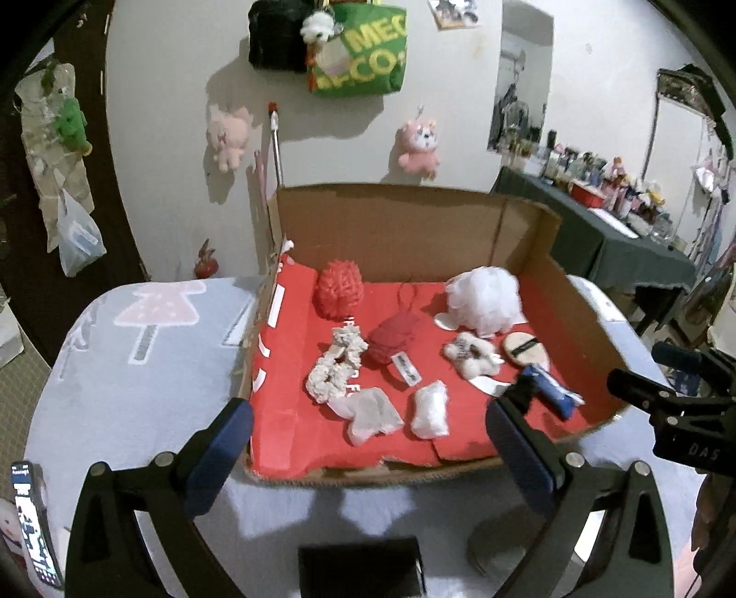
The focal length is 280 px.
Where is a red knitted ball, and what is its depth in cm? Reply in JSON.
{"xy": [338, 287], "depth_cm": 29.5}
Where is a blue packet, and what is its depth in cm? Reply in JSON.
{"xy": [552, 391], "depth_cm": 23.9}
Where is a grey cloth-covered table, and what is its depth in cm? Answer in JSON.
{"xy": [138, 368], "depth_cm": 25.0}
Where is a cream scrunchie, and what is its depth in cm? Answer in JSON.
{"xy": [334, 373], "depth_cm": 24.3}
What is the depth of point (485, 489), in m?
0.191
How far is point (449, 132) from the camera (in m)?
0.960
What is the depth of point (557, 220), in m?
0.294
